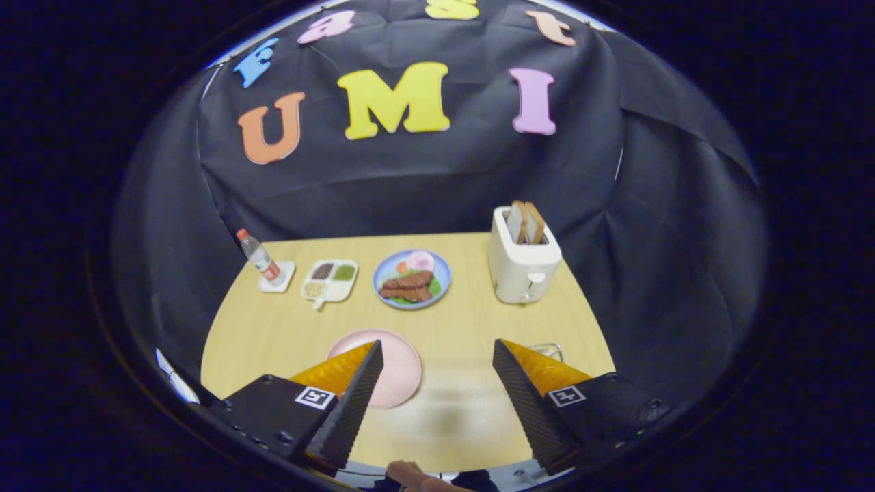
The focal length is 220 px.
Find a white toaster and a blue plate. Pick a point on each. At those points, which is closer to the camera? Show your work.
White toaster: at (523, 264), depth ≈ 41.3 cm
Blue plate: at (387, 272), depth ≈ 59.0 cm
Depths: 41.3 < 59.0
Closer: white toaster
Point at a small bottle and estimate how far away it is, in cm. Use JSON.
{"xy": [260, 262], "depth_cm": 46.0}
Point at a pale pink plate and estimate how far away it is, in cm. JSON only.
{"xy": [396, 387], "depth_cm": 34.2}
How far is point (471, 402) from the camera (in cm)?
31.8
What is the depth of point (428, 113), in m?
0.561
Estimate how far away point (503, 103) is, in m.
0.535
